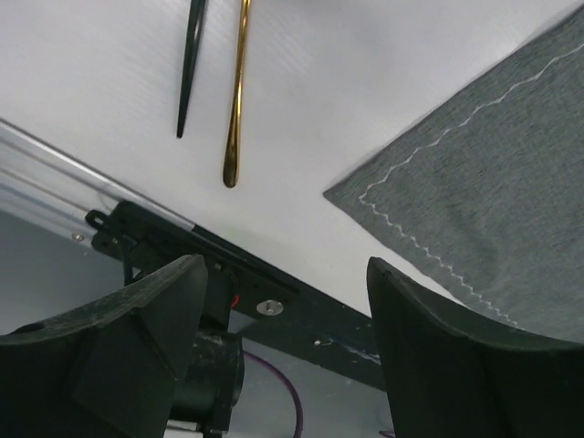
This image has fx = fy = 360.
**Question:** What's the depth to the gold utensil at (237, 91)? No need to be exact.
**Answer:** 0.23 metres

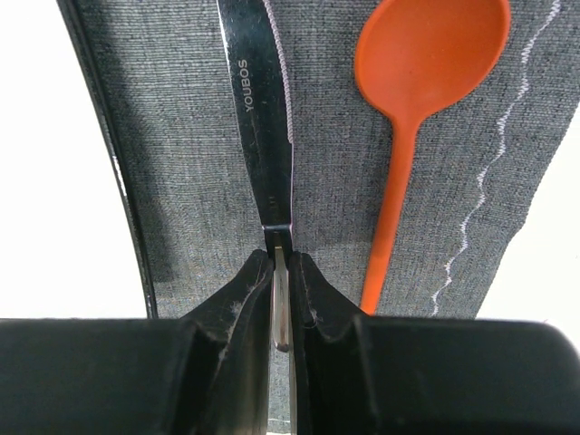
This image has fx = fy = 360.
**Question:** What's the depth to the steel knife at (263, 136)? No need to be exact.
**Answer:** 0.11 metres

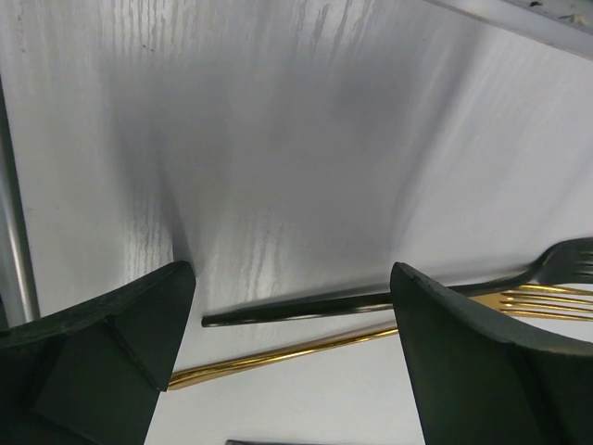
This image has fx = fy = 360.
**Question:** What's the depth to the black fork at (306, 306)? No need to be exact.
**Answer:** 0.17 metres

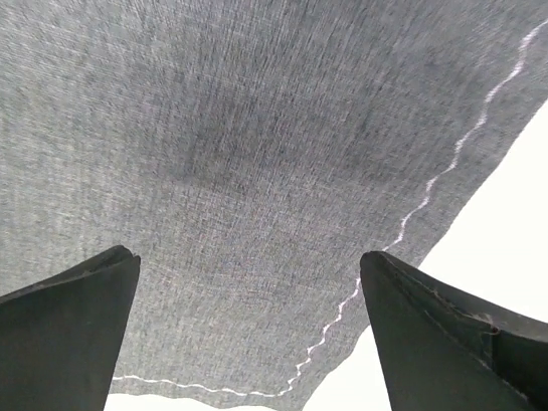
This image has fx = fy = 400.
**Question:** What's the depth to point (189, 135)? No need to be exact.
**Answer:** 0.16 metres

